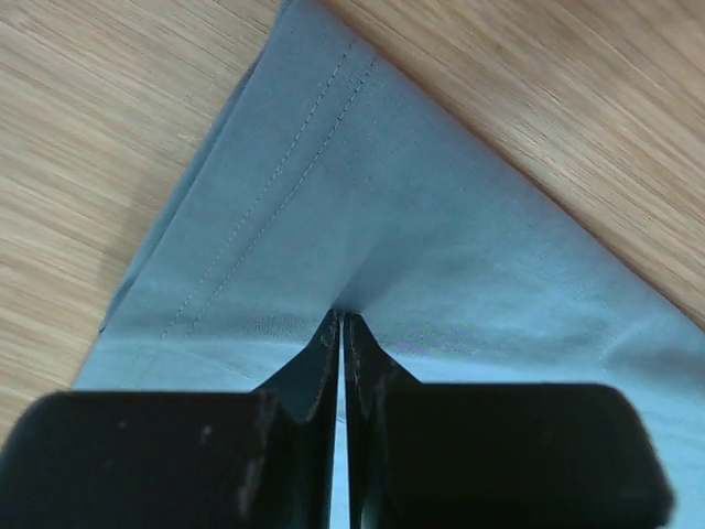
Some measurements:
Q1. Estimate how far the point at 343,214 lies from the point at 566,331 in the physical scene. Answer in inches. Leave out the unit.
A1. 3.5

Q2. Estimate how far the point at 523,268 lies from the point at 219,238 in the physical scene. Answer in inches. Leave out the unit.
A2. 3.9

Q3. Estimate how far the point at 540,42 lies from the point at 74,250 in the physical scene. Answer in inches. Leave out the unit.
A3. 6.3

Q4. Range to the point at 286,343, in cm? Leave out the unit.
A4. 16.0

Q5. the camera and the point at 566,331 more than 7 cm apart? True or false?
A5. True.

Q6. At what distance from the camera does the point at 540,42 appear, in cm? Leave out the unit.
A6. 10.7

